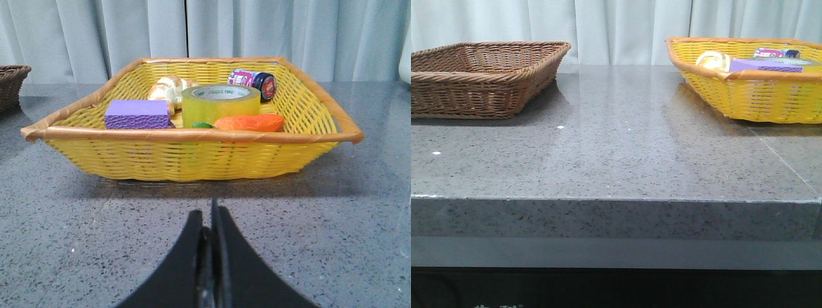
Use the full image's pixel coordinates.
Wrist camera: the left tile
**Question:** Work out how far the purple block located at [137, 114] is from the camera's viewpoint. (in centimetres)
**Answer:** 30.5

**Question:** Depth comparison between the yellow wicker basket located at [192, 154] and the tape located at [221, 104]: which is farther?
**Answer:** tape

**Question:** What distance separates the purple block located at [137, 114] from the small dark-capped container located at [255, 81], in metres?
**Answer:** 0.285

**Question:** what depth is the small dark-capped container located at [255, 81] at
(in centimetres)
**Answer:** 53.4

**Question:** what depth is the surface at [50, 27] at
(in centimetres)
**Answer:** 73.5

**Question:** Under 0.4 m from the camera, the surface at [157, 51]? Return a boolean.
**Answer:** False

